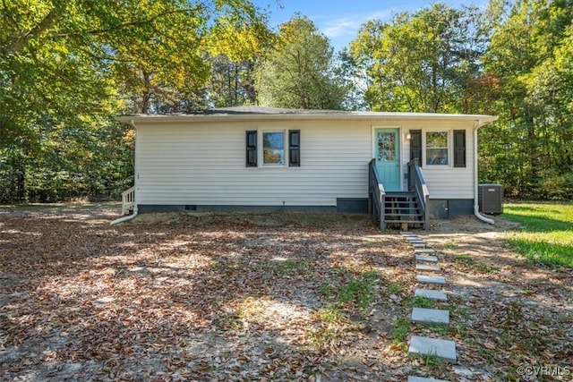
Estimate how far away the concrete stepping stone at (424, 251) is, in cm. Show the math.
Endpoints: (414, 250), (435, 250)
Actual size ~ 33.0 cm
Apparent size = 435 - 414 = 21 px
Focal length ~ 330 px
Distance from the camera = focal length * actual size / apparent size = 330 * 33.0 / 21 = 518.6 cm
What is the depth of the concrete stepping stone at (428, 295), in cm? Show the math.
Endpoints: (414, 293), (447, 296)
Actual size ~ 33.7 cm
Apparent size = sqrt((447 - 414)**2 + (296 - 293)**2) = 33 px
Distance from the camera = focal length * actual size / apparent size = 330 * 33.7 / 33 = 337.0 cm
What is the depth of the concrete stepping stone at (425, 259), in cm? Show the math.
Endpoints: (415, 258), (437, 259)
Actual size ~ 32.9 cm
Apparent size = sqrt((437 - 415)**2 + (259 - 258)**2) = 22 px
Distance from the camera = focal length * actual size / apparent size = 330 * 32.9 / 22 = 493.5 cm
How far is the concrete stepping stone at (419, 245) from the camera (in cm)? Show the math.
Endpoints: (411, 245), (427, 244)
Actual size ~ 27.0 cm
Apparent size = sqrt((427 - 411)**2 + (245 - 244)**2) = 16 px
Distance from the camera = focal length * actual size / apparent size = 330 * 27.0 / 16 = 556.9 cm
